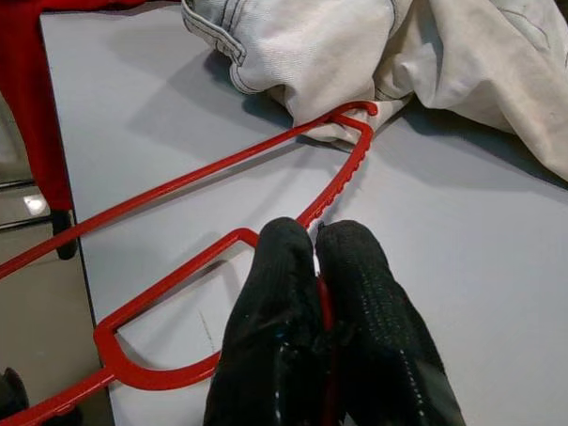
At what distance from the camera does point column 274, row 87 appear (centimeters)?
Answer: around 27.1 centimetres
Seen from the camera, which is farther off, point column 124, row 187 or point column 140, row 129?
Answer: point column 140, row 129
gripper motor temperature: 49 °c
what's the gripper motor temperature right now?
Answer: the gripper motor is at 49 °c.
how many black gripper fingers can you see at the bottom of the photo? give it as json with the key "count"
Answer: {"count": 2}
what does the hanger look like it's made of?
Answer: it looks like it's made of plastic.
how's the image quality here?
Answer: a bit grainy and soft, but clear enough
